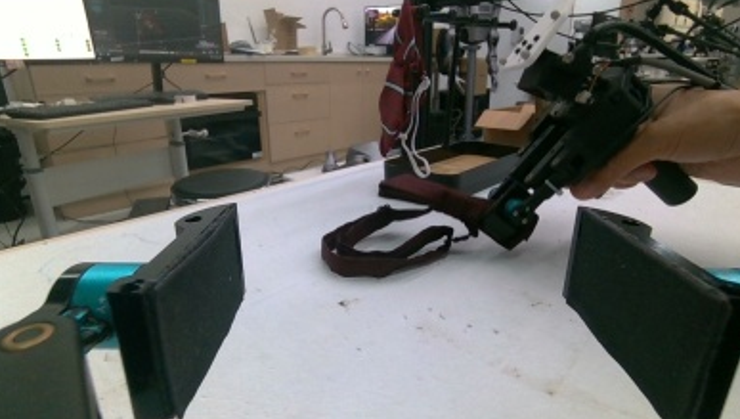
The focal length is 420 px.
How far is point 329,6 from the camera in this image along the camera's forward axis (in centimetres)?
329.8

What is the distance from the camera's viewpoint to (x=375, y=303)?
0.25 m

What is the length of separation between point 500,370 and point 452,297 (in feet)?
0.21

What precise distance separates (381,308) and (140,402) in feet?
0.61

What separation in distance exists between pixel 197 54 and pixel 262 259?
1.82 meters

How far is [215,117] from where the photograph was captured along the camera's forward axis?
2680mm

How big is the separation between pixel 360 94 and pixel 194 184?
237.8 centimetres

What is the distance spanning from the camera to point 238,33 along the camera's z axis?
2869 mm

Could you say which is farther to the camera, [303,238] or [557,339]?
[303,238]

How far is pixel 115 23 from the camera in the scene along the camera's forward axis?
1588 mm

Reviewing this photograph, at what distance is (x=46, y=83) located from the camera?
197.9 centimetres

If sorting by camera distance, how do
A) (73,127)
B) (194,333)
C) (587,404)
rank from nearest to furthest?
(194,333), (587,404), (73,127)

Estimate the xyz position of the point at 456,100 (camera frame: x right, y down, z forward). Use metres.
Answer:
(0.711, -0.903, 3.444)

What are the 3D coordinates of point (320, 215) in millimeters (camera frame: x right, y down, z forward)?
(-48, 6, 401)

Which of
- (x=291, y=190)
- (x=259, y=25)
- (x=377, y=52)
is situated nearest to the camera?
(x=291, y=190)

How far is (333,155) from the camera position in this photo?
3141 millimetres

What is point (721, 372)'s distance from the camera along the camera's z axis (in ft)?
0.20

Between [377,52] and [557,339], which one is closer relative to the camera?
[557,339]

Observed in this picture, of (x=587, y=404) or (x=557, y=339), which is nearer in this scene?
(x=587, y=404)

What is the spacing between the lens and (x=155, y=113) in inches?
54.84

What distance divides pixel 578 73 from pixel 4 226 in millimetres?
2706

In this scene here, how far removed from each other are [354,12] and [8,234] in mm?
2832

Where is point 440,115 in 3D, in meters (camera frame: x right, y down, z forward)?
(0.579, -0.769, 3.414)
